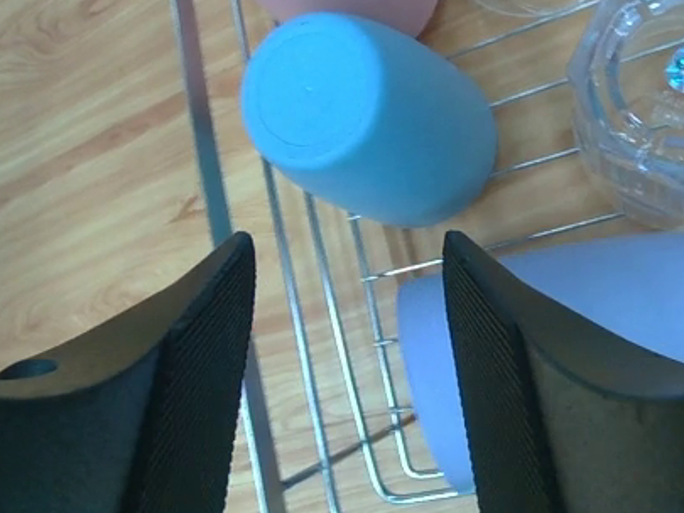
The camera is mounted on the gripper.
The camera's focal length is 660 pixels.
The way the dish rack located at (353, 498) must go, vertically in the frame, to land at the blue cup located at (357, 112) is up.
Pushing the blue cup located at (357, 112) to the dish rack located at (353, 498) moves it, in depth from the camera, farther
